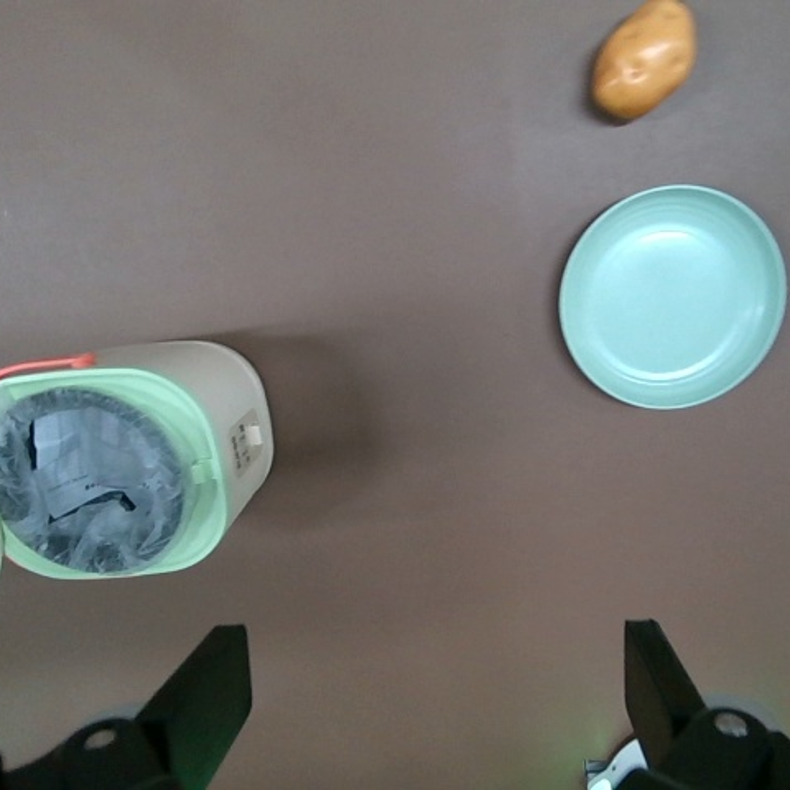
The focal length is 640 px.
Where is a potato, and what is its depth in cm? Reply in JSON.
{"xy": [645, 58], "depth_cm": 48.3}
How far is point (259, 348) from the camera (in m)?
0.60
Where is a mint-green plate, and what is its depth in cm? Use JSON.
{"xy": [675, 278], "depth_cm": 57.4}
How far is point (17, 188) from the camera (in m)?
0.56
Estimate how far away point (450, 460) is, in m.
0.63
